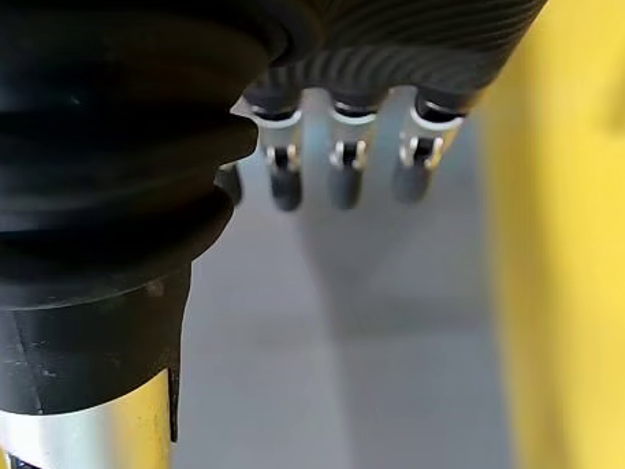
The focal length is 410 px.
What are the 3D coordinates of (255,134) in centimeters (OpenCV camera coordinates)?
(-1.0, -1.7, 6.9)

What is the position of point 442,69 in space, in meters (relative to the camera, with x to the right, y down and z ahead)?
(0.026, -0.034, 0.087)

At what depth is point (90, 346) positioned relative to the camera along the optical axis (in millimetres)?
62

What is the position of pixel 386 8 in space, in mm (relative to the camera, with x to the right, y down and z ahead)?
(12, -36, 68)

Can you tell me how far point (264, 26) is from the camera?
0.178ft

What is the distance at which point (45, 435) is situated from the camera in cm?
6.8

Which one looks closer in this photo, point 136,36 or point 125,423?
point 136,36

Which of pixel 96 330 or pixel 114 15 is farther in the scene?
pixel 96 330

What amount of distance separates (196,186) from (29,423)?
0.050 metres

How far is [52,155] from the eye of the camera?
0.143 feet

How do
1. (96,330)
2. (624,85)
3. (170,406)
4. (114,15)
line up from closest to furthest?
(114,15) → (96,330) → (170,406) → (624,85)

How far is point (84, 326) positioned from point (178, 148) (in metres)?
0.031

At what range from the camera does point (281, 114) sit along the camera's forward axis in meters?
0.129

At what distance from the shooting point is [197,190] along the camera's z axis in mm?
64

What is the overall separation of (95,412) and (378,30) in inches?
3.24

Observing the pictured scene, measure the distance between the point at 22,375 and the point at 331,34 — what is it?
0.075m

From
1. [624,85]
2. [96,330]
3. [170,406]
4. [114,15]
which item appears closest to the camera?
[114,15]

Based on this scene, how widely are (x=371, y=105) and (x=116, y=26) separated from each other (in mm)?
100

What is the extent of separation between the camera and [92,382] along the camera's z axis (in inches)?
2.59

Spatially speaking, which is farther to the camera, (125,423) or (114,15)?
(125,423)

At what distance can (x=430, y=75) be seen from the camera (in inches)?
3.54

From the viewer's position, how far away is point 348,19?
0.069 metres

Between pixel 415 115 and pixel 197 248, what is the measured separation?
3.74 inches
